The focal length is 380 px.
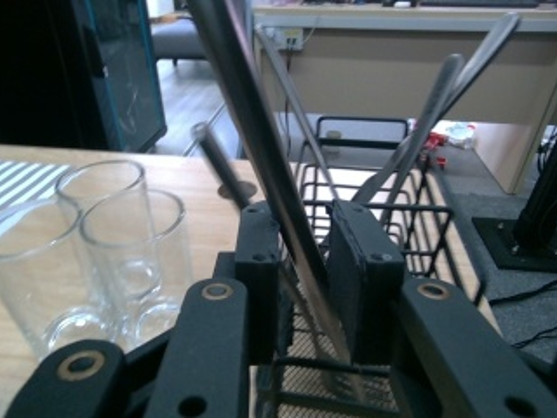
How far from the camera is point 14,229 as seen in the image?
244 millimetres

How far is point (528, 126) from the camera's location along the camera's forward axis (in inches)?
63.09

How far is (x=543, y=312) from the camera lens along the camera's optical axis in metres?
1.168

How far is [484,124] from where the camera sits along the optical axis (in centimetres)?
203.9

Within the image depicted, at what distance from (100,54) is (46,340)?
1453mm

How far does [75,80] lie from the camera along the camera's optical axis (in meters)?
1.376

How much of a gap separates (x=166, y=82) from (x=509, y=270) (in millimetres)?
2937

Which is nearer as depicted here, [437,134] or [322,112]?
[322,112]

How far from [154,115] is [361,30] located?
115.8cm

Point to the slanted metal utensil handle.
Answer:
(267, 164)

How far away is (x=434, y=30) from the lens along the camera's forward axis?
55.69 inches

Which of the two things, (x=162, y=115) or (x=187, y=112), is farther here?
(x=187, y=112)

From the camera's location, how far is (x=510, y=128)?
1.764m

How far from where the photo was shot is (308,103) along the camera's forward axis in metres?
1.636

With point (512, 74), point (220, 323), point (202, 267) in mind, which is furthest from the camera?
point (512, 74)

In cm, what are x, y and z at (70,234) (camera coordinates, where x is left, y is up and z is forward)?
(12.1, -1.5, 21.7)

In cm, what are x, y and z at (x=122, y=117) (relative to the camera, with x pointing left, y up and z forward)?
(72.7, 42.6, 174.5)

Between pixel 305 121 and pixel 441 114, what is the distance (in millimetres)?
91
